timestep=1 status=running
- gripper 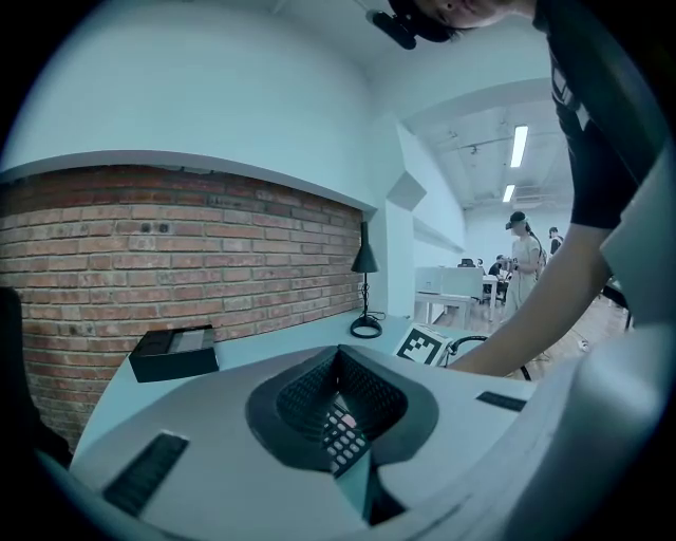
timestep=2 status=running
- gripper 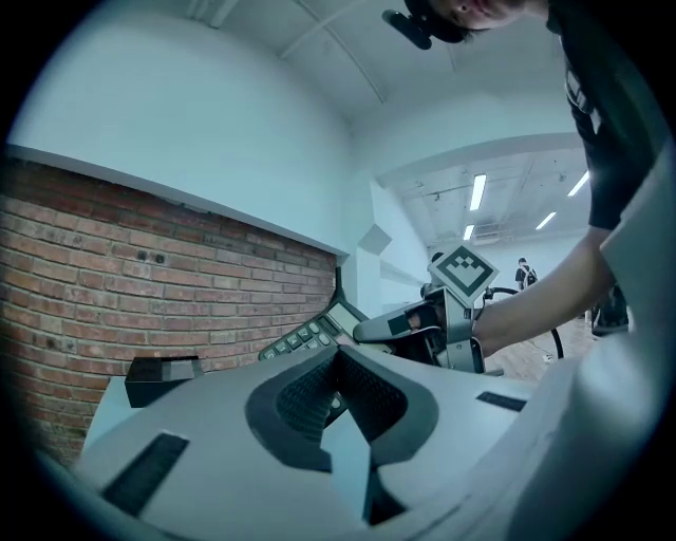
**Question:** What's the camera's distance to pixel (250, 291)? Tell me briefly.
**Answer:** 0.69 m, roughly.

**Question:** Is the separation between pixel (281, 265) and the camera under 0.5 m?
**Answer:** No

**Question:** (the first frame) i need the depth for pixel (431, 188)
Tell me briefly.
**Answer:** Estimated at 1.86 m.

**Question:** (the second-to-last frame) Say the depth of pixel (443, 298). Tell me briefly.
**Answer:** About 1.22 m from the camera.

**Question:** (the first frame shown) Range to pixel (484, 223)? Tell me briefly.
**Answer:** Roughly 3.72 m from the viewpoint.

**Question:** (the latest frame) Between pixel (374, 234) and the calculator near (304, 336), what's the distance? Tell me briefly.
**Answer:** About 1.08 m, straight-line.

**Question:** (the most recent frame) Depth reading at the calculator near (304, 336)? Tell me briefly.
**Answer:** About 0.20 m from the camera.

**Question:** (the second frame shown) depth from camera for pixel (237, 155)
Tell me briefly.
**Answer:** About 0.53 m.

